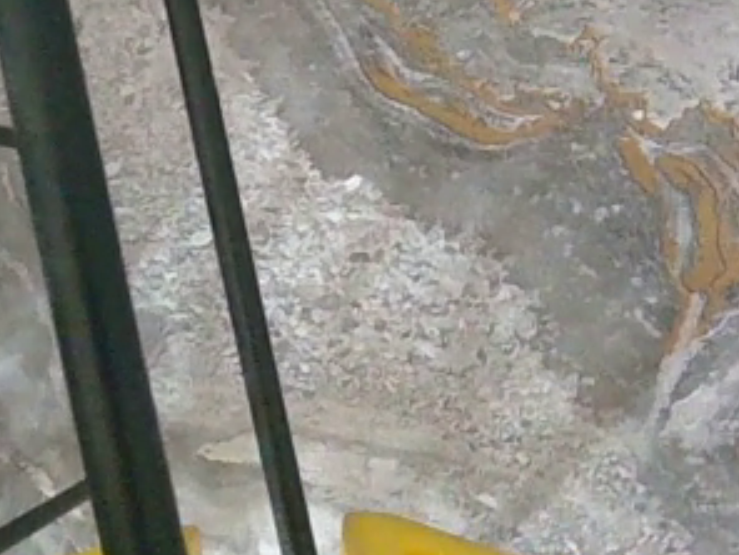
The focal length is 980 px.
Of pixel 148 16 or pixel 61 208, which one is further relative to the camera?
pixel 148 16

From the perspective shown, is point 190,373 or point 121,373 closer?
point 121,373

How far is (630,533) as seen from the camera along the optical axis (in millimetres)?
166

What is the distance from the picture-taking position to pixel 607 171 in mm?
163

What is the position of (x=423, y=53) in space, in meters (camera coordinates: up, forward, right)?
(0.039, 0.168, 0.009)

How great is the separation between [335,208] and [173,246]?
32 mm

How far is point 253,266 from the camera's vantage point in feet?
0.576

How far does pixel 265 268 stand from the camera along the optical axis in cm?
17.6

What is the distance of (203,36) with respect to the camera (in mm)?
173

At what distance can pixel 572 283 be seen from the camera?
16.5 centimetres

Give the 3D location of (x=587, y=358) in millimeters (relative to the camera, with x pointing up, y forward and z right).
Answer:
(-13, 166, 35)

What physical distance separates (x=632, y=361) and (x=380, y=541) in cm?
8.8

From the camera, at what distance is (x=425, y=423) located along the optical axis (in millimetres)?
172

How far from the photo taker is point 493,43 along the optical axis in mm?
166

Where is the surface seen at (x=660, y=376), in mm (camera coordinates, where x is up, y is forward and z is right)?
(-15, 164, 46)

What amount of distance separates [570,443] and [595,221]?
0.121 ft

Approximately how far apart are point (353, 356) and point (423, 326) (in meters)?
0.014

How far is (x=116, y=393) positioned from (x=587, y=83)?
12.5 cm

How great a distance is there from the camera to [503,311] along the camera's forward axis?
0.552 ft

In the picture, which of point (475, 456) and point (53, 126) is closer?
point (53, 126)

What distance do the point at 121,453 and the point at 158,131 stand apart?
0.132 meters
